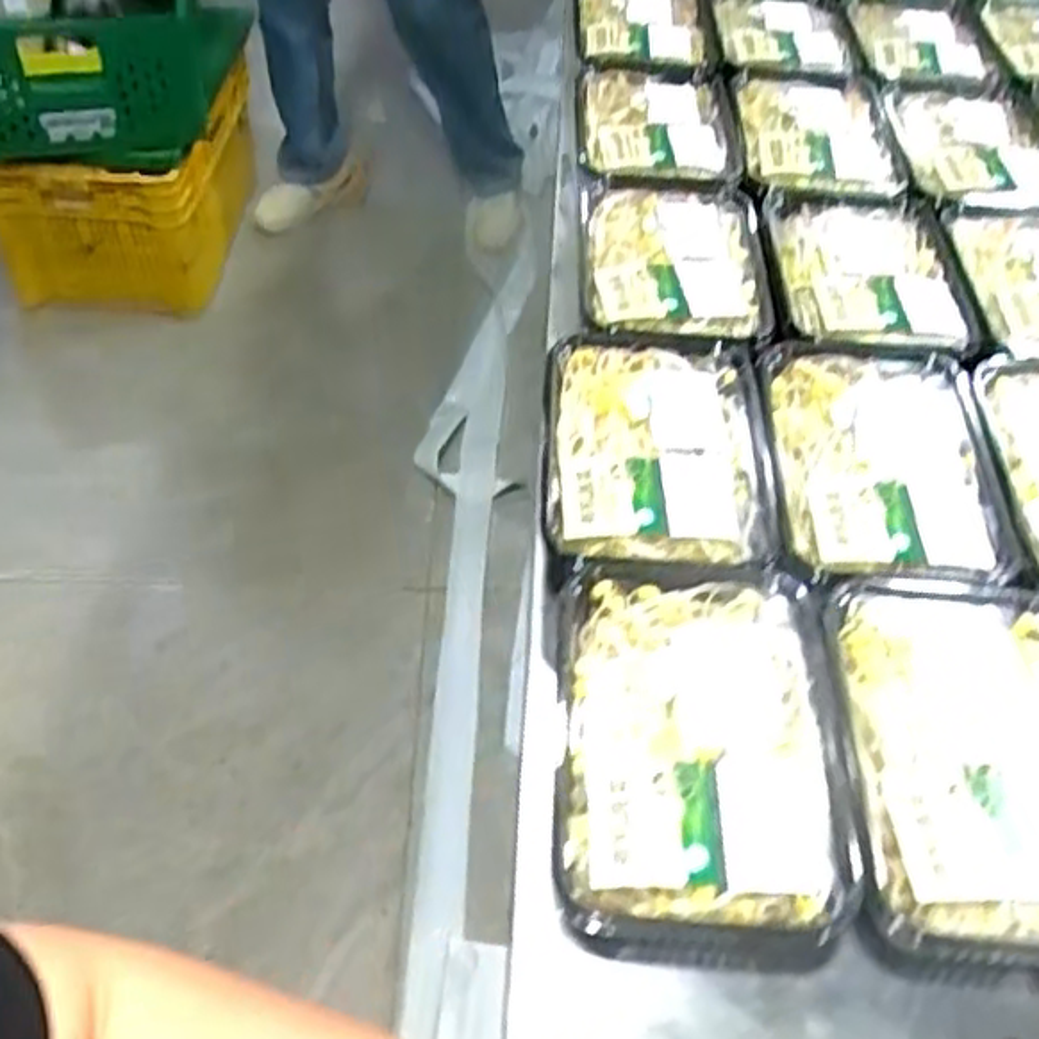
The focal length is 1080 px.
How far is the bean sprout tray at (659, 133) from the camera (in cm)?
82.6
